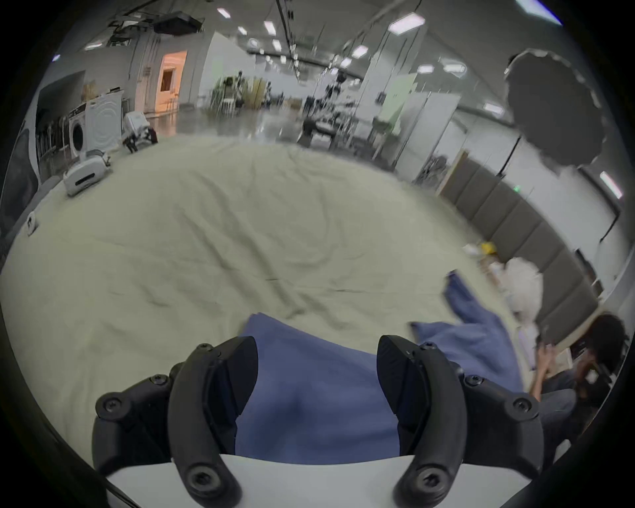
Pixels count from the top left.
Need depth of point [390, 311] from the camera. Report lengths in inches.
10.6 in
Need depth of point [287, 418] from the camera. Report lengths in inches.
5.2 in
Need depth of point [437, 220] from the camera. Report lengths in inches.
26.0 in
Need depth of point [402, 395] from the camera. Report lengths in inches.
2.6 in
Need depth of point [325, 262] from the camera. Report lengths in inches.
11.9 in
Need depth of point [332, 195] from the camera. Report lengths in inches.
19.3 in
